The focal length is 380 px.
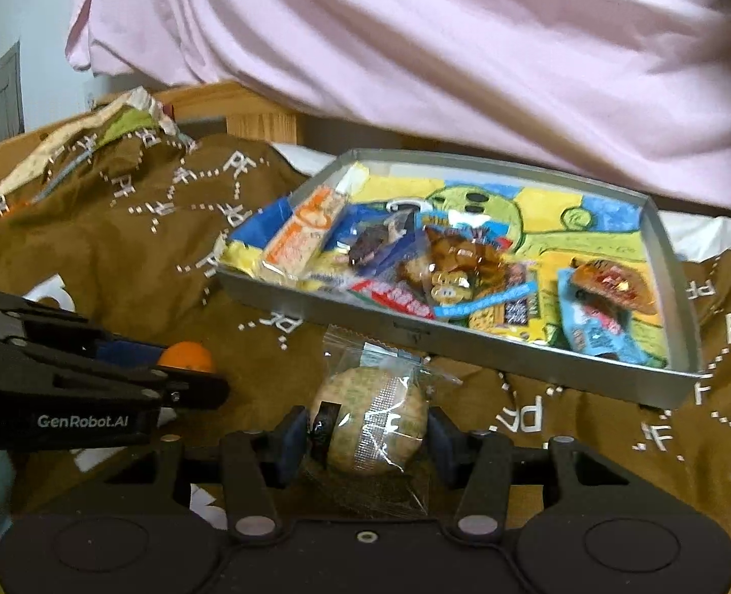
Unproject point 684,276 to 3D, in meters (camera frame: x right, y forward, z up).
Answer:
(0.240, 0.211, 0.021)

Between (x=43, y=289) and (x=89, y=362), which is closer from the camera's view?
(x=89, y=362)

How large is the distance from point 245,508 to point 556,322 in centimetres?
22.2

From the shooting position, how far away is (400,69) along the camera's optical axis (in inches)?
14.72

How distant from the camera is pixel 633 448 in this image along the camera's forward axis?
0.504 feet

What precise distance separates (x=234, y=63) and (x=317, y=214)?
0.310 m

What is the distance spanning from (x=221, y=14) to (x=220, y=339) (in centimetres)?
48.9

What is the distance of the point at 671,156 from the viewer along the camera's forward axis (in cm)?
30.4

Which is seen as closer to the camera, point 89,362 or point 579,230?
point 89,362

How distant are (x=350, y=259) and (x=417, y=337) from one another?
0.097 meters

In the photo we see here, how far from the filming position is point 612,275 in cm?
23.4

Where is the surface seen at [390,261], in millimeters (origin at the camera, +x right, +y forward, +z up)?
(19, 289, 27)

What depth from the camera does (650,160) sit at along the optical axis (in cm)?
31.5

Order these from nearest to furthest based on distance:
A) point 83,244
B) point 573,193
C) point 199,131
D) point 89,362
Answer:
point 89,362 → point 83,244 → point 573,193 → point 199,131

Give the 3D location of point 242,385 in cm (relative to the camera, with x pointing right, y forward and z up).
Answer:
(-7.7, 22.6, -5.5)

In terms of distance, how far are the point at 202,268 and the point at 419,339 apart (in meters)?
0.198

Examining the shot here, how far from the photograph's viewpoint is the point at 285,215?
0.343 meters

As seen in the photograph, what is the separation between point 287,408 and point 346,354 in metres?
0.078

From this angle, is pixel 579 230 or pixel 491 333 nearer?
pixel 491 333

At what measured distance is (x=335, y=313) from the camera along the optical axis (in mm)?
253

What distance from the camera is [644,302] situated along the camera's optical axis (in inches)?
8.19

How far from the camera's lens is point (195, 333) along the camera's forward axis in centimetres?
26.6

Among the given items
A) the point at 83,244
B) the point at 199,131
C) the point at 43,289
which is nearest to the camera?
the point at 43,289
